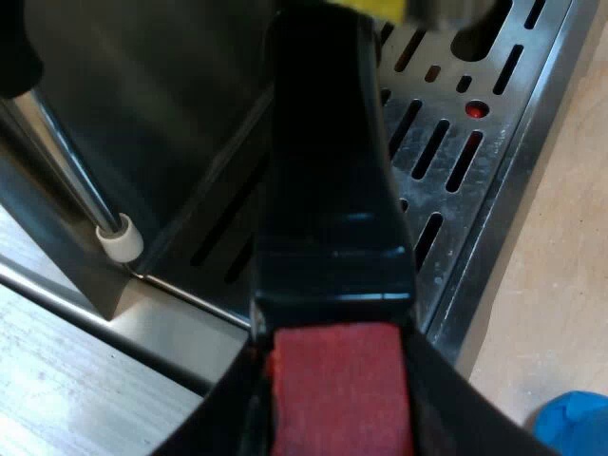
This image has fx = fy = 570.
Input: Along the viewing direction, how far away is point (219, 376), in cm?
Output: 9.4cm
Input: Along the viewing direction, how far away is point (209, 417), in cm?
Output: 8.2cm
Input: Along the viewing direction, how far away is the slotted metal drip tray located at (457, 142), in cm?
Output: 26.3cm
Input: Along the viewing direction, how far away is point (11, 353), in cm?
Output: 22.2cm
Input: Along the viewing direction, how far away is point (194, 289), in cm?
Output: 22.7cm
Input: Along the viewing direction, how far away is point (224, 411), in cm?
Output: 8.4cm
